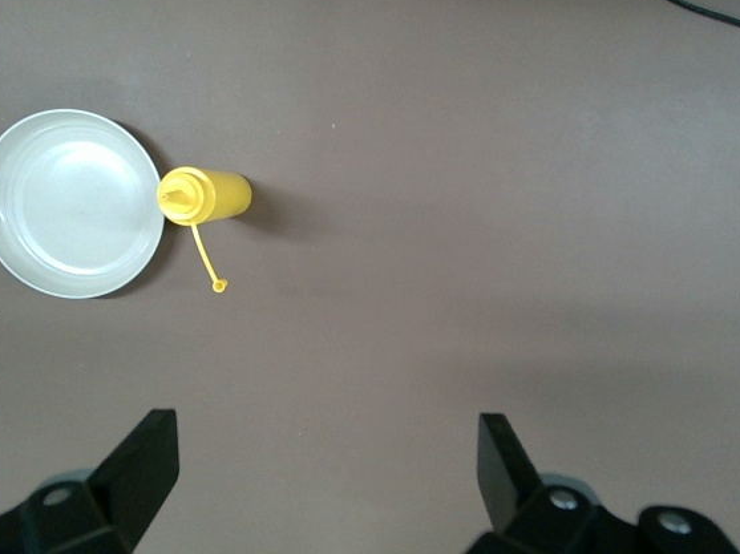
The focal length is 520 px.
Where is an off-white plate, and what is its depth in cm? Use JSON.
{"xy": [72, 218], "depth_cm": 55.4}
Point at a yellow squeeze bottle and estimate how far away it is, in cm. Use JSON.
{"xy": [195, 195], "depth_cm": 40.8}
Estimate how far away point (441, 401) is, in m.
0.575
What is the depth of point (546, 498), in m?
0.105
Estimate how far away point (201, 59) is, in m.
0.540
